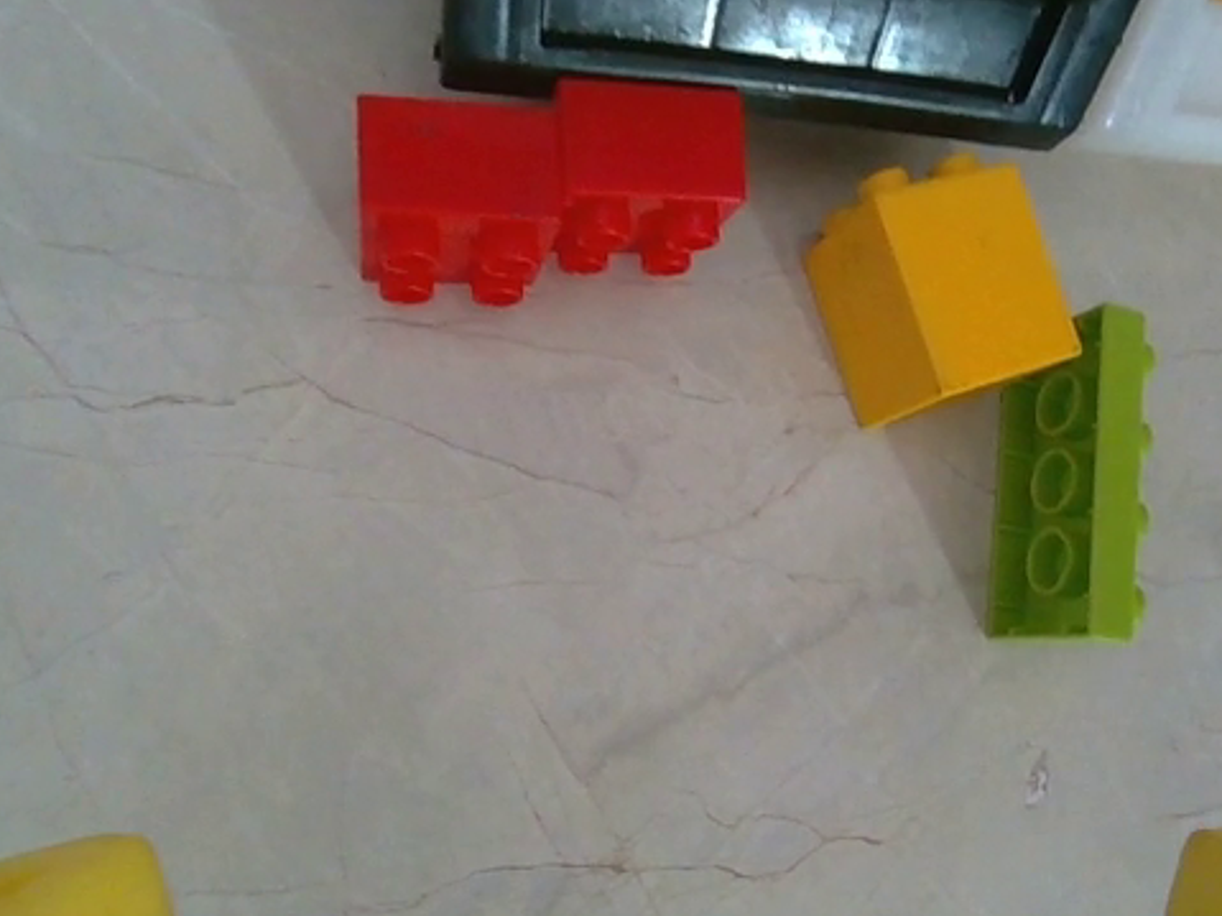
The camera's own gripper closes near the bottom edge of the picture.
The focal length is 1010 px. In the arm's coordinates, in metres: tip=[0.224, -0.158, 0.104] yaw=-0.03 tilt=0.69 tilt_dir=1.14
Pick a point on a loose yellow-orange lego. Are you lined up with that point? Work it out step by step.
Loose yellow-orange lego: at (945, 292)
Going straight down, the gripper lands at: (508, 793)
Gap right in the picture ~ 0.069 m
Gap up in the picture ~ 0.086 m
Picture right, in the arm's axes = (cos(yaw), sin(yaw)) = (cos(-0.03), sin(-0.03)) = (1.000, -0.030)
Picture up, in the arm's axes = (-sin(yaw), cos(yaw)) = (0.030, 1.000)
Move = gap right * picture right + gap up * picture up = 0.069 * (1.000, -0.030) + 0.086 * (0.030, 1.000) = (0.072, 0.084) m
New position = tip + move = (0.224, -0.158) + (0.072, 0.084) = (0.296, -0.074) m
Distance to move = sqrt(0.072**2 + 0.084**2) = 0.111 m
Lined up (within 0.02 m)? 0.111 >= 0.02, so no
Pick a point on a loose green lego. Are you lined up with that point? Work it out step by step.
Loose green lego: at (1072, 475)
Going straight down, the gripper lands at: (508, 793)
Gap right in the picture ~ 0.101 m
Gap up in the picture ~ 0.057 m
Picture right, in the arm's axes = (cos(yaw), sin(yaw)) = (cos(-0.03), sin(-0.03)) = (1.000, -0.030)
Picture up, in the arm's axes = (-sin(yaw), cos(yaw)) = (0.030, 1.000)
Move = gap right * picture right + gap up * picture up = 0.101 * (1.000, -0.030) + 0.057 * (0.030, 1.000) = (0.103, 0.054) m
New position = tip + move = (0.224, -0.158) + (0.103, 0.054) = (0.327, -0.104) m
Distance to move = sqrt(0.103**2 + 0.054**2) = 0.116 m
Lined up (within 0.02 m)? 0.116 >= 0.02, so no
